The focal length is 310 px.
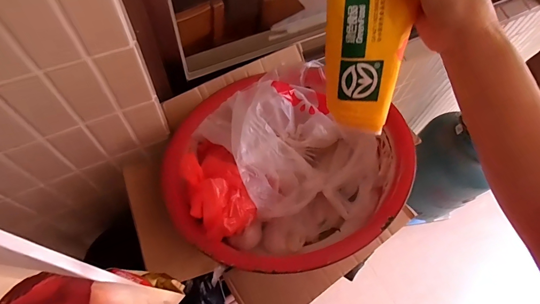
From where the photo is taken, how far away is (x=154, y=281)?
26.3cm

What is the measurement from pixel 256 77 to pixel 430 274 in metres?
1.131

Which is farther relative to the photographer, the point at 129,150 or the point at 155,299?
the point at 129,150

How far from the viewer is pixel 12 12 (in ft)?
0.876

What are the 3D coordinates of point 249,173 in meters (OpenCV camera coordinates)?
(-0.029, 0.031, 0.433)

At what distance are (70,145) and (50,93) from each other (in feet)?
0.328

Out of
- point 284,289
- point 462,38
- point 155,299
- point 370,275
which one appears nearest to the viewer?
point 155,299

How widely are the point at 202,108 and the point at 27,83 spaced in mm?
271

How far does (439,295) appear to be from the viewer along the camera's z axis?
1.196 metres

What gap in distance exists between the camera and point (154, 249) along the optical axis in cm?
43.3

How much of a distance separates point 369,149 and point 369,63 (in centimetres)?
17.8

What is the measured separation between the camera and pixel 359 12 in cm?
30.4

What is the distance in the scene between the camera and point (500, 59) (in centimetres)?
26.3

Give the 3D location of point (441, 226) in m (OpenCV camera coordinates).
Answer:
(0.734, 0.320, 1.312)

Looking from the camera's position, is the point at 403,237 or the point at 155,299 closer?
the point at 155,299

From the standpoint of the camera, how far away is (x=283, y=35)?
64.1 cm

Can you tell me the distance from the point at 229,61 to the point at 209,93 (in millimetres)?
99

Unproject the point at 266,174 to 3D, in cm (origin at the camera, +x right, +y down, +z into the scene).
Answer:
(-0.5, 3.4, 45.4)

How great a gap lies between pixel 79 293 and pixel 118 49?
270 mm

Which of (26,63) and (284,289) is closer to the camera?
(26,63)

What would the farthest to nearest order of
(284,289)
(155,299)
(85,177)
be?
(85,177) > (284,289) > (155,299)

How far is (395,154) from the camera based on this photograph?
1.416 ft

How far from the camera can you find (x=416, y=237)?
1.320 metres
